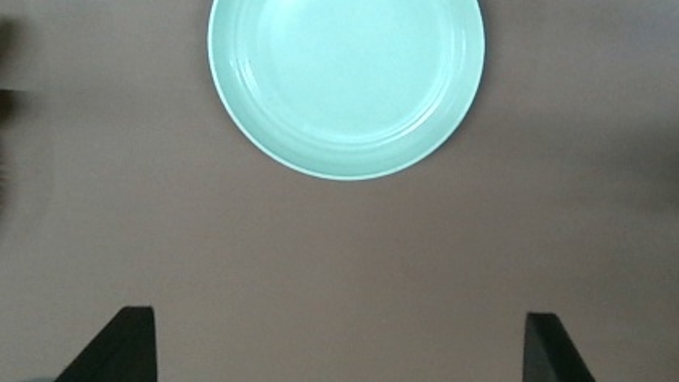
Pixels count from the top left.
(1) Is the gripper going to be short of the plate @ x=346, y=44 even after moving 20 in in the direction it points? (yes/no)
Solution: No.
